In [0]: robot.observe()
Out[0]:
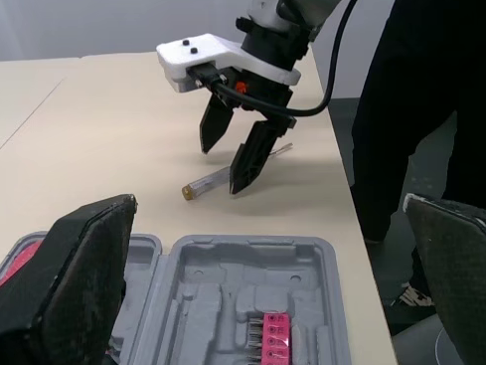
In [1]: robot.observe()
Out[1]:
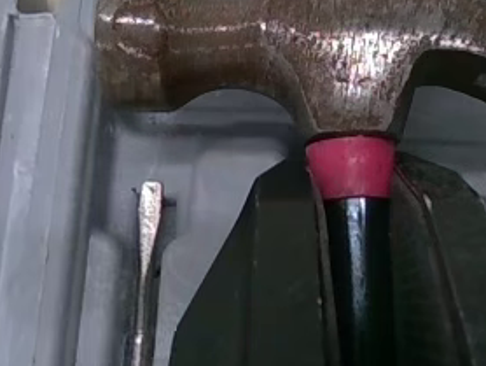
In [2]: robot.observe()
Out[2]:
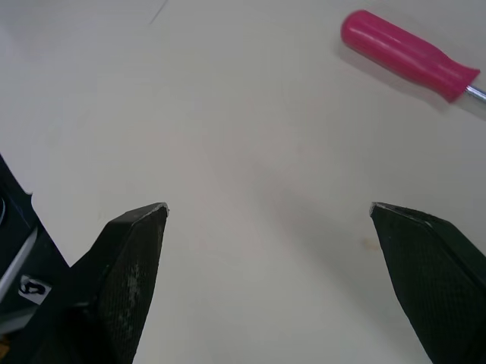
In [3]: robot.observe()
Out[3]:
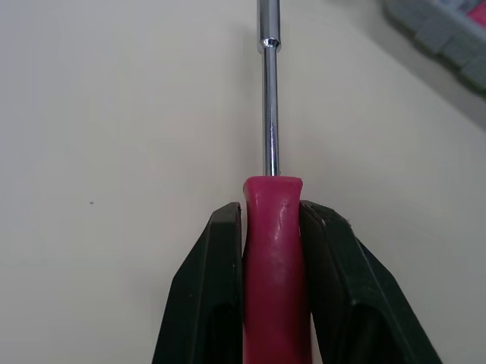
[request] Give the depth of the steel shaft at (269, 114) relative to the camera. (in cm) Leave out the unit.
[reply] 10.2
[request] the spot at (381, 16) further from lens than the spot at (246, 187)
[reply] yes
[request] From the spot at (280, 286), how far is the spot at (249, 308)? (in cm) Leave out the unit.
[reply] 1.0
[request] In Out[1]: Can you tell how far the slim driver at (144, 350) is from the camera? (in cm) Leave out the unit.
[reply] 10.9
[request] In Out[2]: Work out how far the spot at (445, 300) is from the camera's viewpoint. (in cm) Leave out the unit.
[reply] 6.5
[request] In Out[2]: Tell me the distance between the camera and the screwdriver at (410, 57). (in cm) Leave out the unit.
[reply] 18.1
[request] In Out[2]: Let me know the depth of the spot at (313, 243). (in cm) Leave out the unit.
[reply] 20.1
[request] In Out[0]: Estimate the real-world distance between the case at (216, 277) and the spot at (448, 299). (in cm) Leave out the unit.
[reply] 21.0
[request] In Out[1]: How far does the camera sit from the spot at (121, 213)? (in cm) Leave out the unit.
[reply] 11.4
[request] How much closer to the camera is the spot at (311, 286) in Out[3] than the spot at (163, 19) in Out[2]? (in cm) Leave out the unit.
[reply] 20.2
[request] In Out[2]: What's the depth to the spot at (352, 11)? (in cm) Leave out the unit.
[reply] 21.3
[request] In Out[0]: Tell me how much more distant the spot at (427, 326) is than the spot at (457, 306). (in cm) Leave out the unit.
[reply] 26.7
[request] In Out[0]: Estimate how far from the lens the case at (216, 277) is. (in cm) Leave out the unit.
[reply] 28.1
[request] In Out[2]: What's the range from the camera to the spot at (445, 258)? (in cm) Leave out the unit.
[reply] 6.5
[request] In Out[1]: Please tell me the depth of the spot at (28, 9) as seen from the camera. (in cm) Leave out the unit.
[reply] 12.0
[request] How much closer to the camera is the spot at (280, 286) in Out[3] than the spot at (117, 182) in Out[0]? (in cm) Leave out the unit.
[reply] 30.4
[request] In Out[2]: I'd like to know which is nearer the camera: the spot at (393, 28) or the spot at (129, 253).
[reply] spot at (129, 253)
